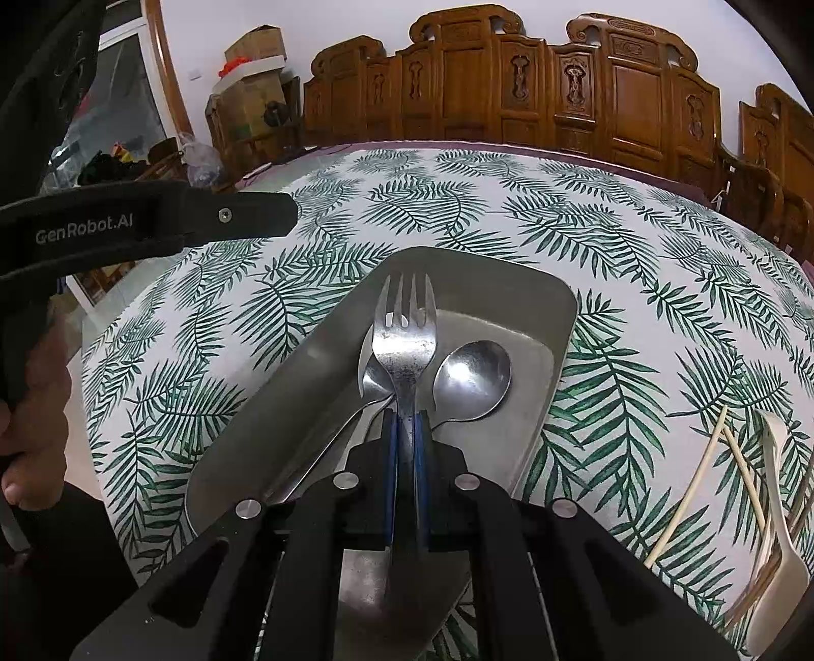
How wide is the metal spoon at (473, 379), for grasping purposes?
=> about 4.4 centimeters
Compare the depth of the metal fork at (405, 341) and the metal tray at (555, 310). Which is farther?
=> the metal tray
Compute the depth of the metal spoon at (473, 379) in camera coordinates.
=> about 17.3 centimeters
